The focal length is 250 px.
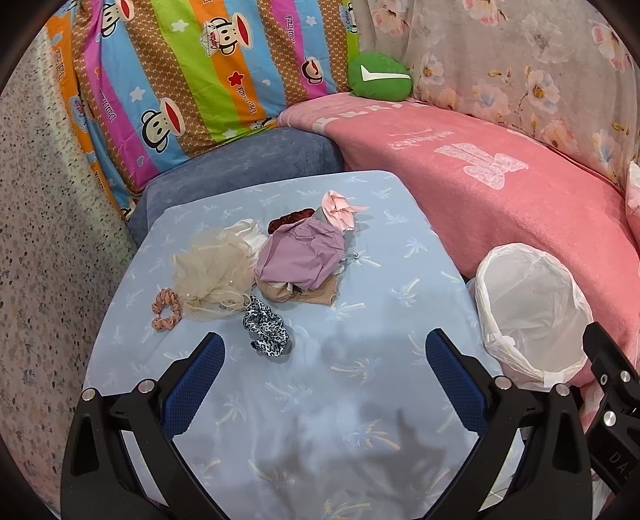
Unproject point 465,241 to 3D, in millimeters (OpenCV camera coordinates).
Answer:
(325, -45, 502)

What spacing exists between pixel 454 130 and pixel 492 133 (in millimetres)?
183

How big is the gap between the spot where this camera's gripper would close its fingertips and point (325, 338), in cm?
17.7

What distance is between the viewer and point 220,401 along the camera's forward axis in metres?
0.24

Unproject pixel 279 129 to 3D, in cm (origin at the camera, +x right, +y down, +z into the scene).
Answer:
(-21.6, -61.4, 101.0)

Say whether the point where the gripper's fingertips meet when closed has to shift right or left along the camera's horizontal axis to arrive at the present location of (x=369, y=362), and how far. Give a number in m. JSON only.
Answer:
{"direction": "right", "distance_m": 0.052}

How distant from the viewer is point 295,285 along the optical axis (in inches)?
12.28

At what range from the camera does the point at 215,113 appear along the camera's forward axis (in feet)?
2.68

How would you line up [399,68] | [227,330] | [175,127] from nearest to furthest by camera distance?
[227,330] → [175,127] → [399,68]

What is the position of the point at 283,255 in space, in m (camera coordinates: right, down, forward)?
(-0.055, -0.008, 0.313)

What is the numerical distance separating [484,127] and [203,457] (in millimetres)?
1206

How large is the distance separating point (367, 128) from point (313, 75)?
56.3cm

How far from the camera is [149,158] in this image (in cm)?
74.3

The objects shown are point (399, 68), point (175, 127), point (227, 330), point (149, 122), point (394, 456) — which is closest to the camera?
point (394, 456)

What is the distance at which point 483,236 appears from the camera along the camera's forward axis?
0.46m

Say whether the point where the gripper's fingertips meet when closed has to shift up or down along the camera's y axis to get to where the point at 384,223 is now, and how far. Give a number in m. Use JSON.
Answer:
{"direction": "up", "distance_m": 0.105}

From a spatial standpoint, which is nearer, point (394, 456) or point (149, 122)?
point (394, 456)

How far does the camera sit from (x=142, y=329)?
326 millimetres

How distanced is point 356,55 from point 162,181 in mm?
1180

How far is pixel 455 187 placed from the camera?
0.47m

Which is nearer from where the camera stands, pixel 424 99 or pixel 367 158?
pixel 367 158

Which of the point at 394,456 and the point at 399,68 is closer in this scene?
the point at 394,456

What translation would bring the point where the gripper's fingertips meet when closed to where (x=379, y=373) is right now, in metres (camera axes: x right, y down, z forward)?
(0.061, 0.093, 0.126)

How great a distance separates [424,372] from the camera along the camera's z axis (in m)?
0.25

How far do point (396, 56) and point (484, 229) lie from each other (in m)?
1.18

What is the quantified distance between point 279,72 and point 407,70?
0.70m

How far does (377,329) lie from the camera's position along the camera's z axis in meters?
0.30
